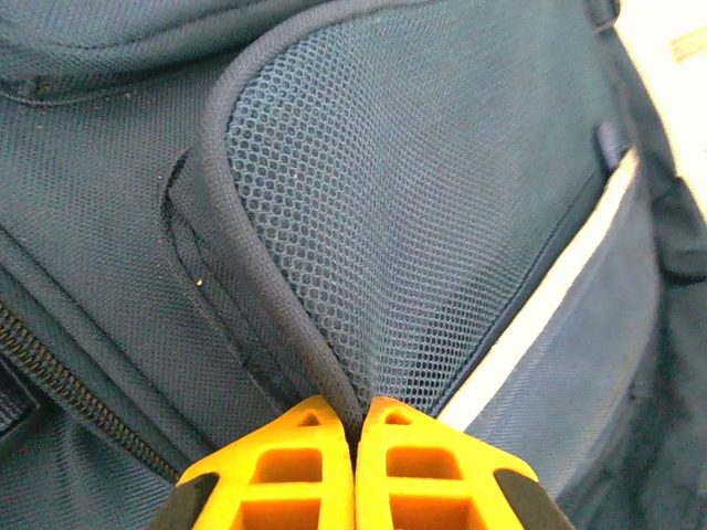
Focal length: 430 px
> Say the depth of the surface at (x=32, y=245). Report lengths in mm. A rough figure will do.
95
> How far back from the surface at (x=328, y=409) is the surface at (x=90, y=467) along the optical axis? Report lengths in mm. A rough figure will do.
21
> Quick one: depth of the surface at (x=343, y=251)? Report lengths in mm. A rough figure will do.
90
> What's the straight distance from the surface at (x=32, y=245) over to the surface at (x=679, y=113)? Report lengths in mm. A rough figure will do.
526
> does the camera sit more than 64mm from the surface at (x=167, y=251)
yes
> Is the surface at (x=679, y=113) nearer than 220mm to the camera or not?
no
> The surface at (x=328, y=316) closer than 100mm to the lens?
yes
